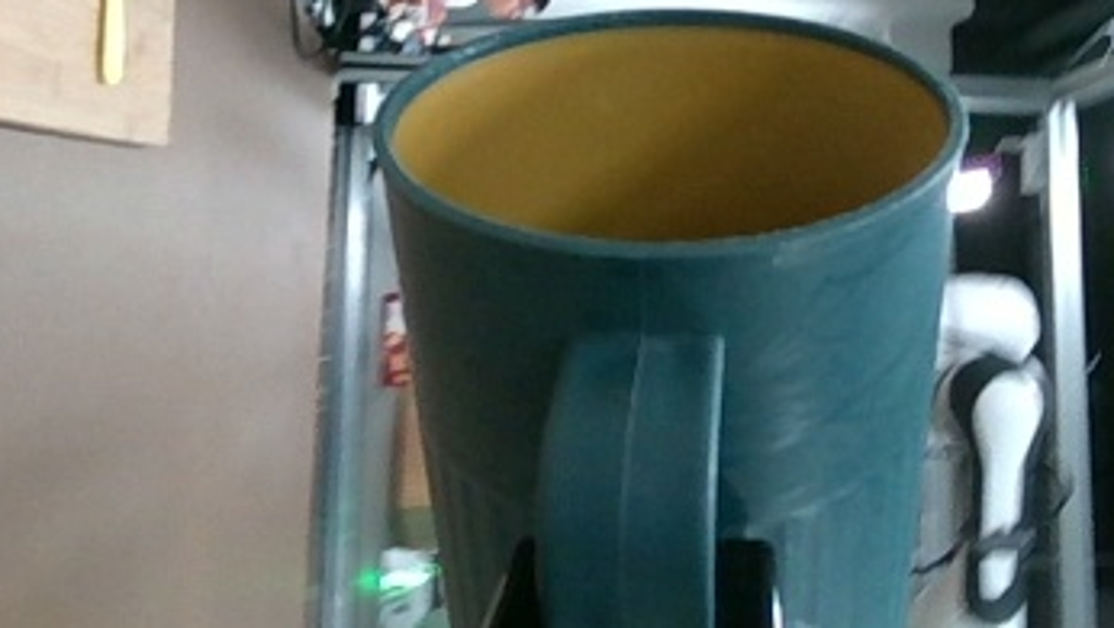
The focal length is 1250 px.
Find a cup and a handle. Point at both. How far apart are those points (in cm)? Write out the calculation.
Cup: at (777, 152), depth ≈ 19.2 cm
Handle: at (626, 494), depth ≈ 11.7 cm
Offset across the image ≈ 3.6 cm
Depth offset = 19.2 - 11.7 = 7.5 cm
Distance = √(offset across the image² + depth offset²) = √(3.6² + 7.5²) = 8.3 cm
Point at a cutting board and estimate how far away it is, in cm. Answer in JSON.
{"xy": [24, 17], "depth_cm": 60.4}
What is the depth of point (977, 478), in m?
1.236
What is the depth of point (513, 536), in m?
0.144
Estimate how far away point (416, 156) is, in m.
0.164
